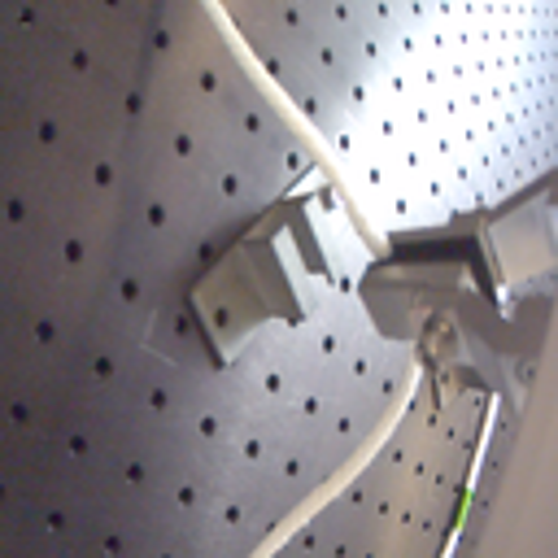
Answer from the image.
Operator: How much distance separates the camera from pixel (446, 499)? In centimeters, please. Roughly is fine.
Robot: It's roughly 28 cm from the lens.
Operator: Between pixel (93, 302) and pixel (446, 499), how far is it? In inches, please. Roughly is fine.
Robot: 9 in
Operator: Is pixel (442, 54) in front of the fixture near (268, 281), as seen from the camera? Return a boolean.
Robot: false
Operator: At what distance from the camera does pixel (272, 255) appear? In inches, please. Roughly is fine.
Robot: 7 in from the camera.
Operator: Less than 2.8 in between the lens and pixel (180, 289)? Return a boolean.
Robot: false
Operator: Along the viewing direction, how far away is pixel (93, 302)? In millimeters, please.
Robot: Somewhere near 154 mm.
